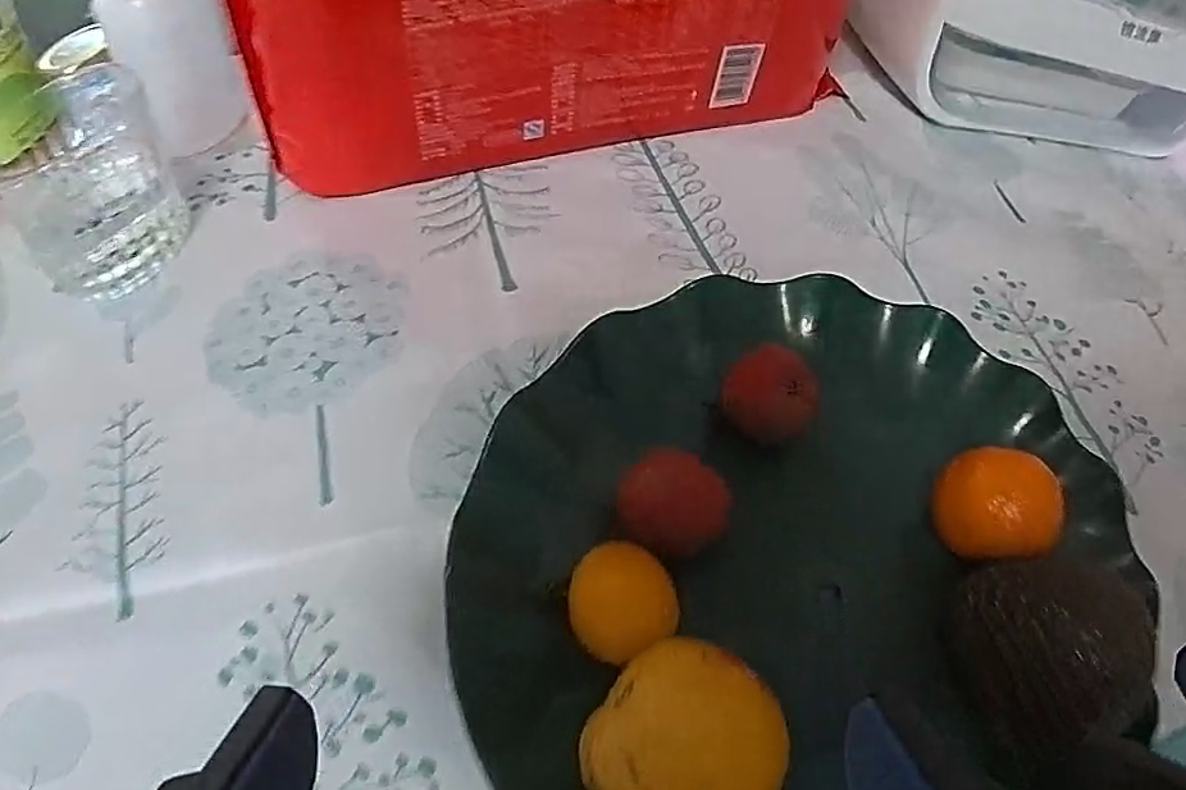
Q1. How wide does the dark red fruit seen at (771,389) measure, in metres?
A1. It's about 0.033 metres across.

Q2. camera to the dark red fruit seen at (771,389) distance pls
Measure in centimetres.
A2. That's 25.4 centimetres.

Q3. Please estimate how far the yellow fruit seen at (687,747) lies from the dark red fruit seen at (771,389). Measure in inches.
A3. That's roughly 5.0 inches.

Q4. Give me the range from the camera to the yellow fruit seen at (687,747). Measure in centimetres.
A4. 17.9 centimetres from the camera.

